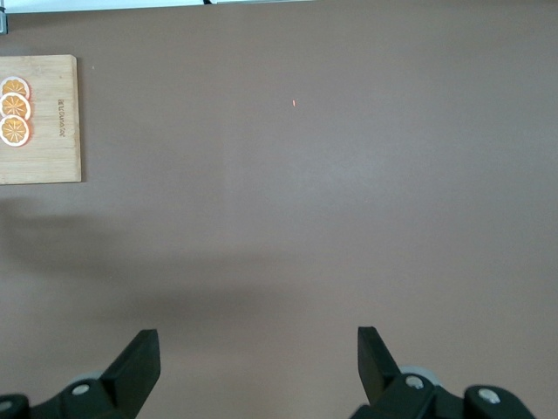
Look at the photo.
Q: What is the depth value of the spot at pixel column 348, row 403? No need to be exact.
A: Somewhere near 64 cm.
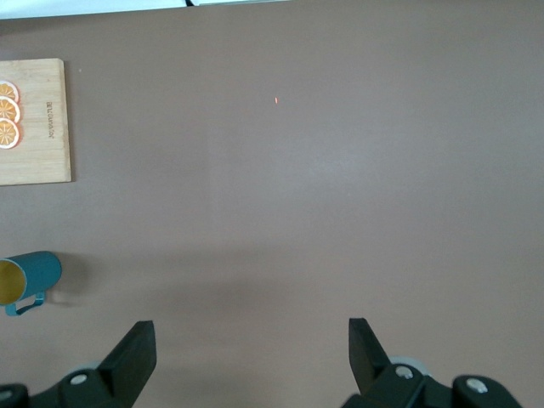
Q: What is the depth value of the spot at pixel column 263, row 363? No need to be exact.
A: Somewhere near 64 cm.
